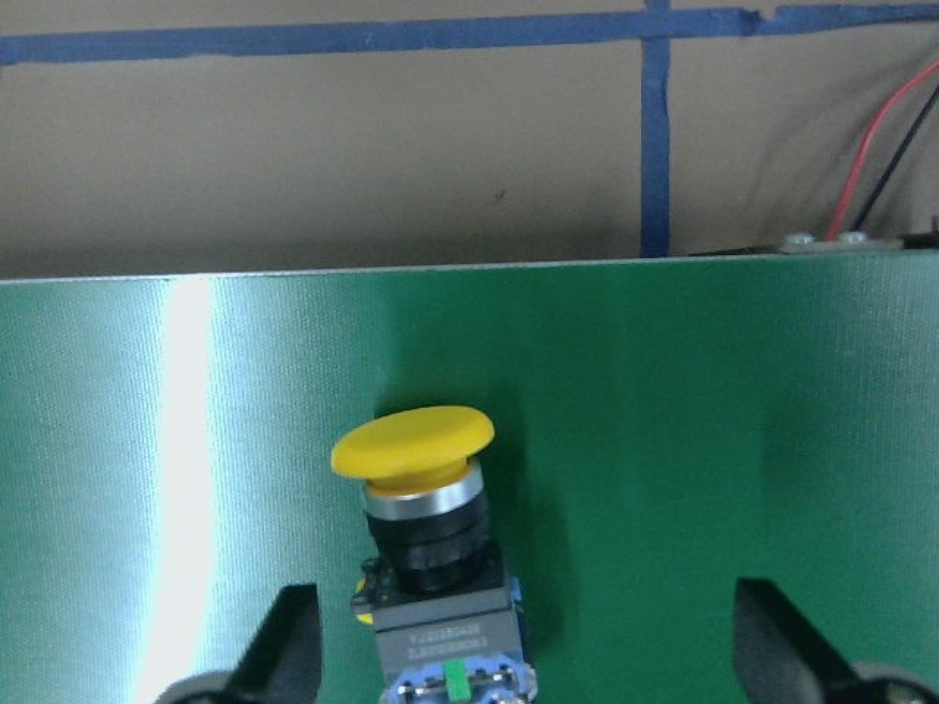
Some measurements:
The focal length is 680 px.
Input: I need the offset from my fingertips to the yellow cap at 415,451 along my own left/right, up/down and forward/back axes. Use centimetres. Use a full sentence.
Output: To bring the fingertips to the yellow cap at 415,451, the gripper must move 2.5 cm to the left, 3.4 cm up and 0.5 cm forward.
